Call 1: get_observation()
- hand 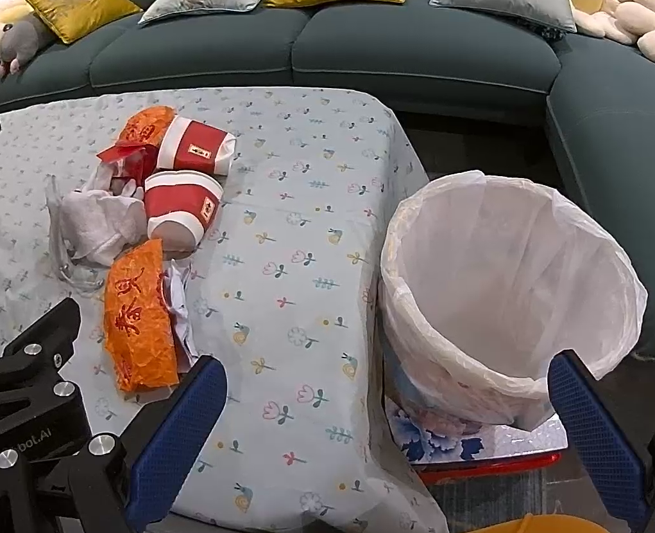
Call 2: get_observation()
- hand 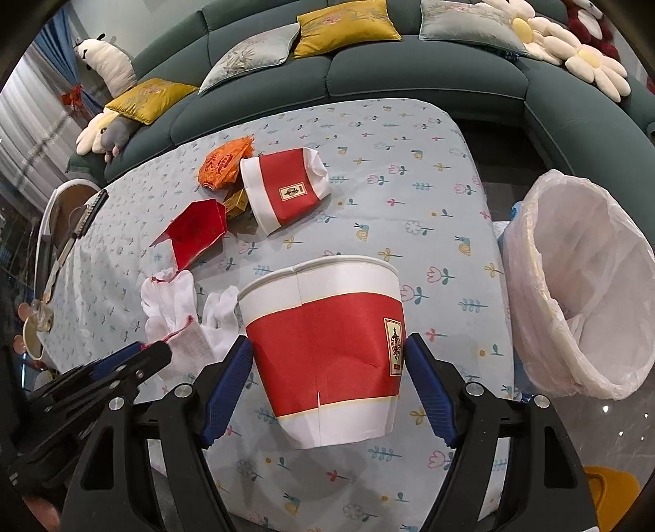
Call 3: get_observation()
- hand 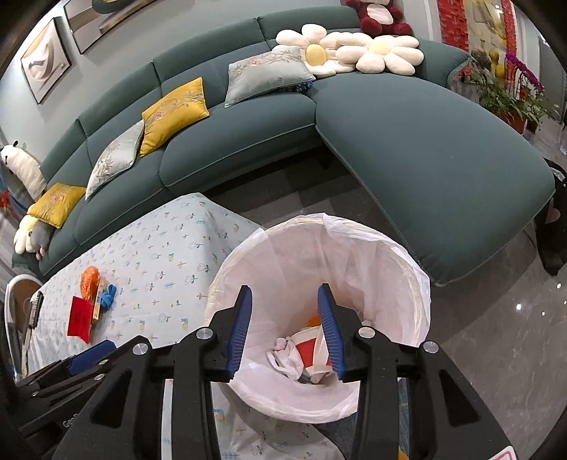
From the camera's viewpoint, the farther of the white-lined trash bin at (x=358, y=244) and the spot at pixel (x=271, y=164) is the spot at pixel (x=271, y=164).
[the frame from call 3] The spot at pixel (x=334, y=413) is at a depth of 151 mm.
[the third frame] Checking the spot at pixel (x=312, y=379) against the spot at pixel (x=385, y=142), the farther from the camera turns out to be the spot at pixel (x=385, y=142).
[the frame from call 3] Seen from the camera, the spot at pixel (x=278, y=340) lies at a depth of 388 mm.
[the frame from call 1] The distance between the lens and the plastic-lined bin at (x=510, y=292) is 493 mm.
